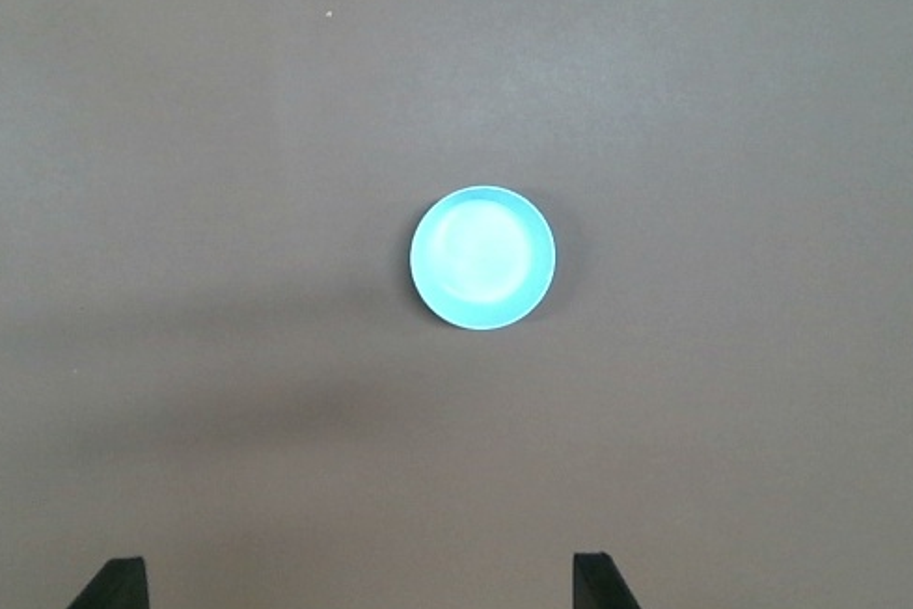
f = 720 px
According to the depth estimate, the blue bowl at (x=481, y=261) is 632 millimeters from the camera.
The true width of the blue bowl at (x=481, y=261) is 124 millimeters.
